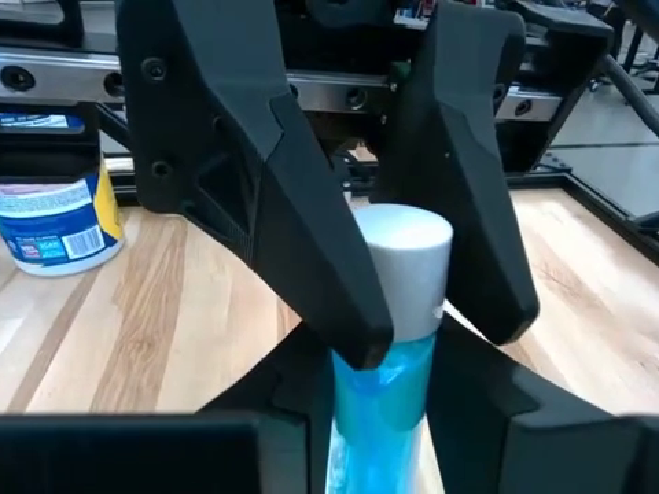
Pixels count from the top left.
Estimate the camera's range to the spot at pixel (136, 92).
Maybe 9.5 centimetres.
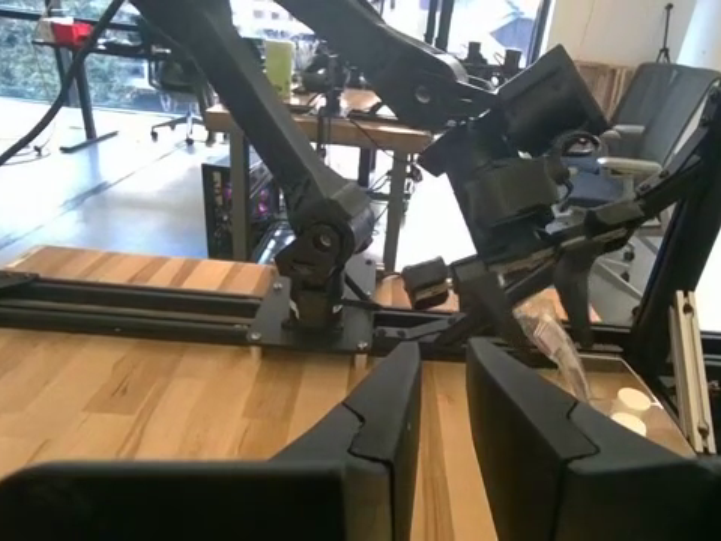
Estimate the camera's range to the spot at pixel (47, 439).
Maybe 40.0 centimetres.
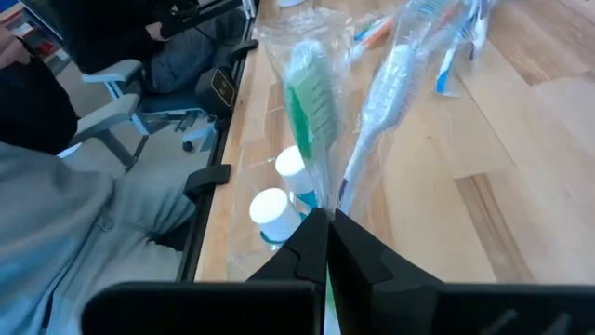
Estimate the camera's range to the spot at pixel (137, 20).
Maybe 116.4 centimetres.
